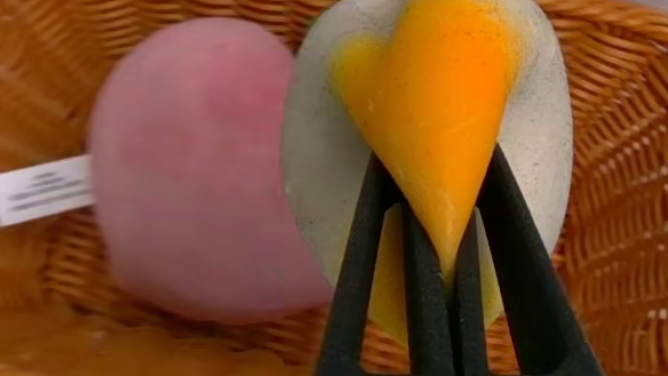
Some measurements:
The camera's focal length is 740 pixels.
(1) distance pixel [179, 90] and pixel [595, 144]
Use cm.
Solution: 18.6cm
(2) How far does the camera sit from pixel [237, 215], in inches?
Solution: 9.9in
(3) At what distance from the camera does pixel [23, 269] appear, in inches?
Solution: 12.4in
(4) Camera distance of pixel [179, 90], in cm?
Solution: 25.9cm
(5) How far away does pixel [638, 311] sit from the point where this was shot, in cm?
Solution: 28.0cm
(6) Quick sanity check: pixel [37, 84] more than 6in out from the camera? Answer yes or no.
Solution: Yes
